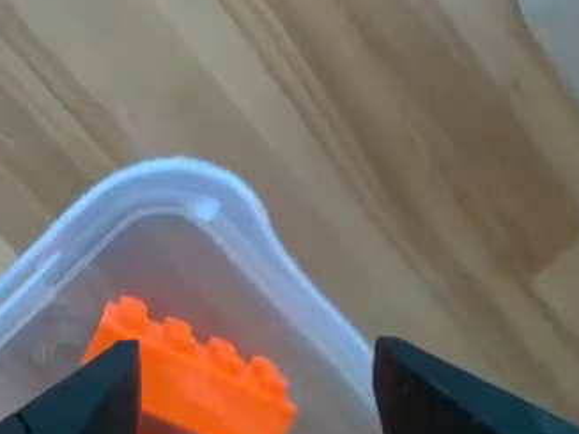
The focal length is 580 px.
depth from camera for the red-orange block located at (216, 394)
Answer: around 6.9 in
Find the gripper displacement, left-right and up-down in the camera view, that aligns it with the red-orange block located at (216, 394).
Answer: left 0.3 in; down 1.7 in
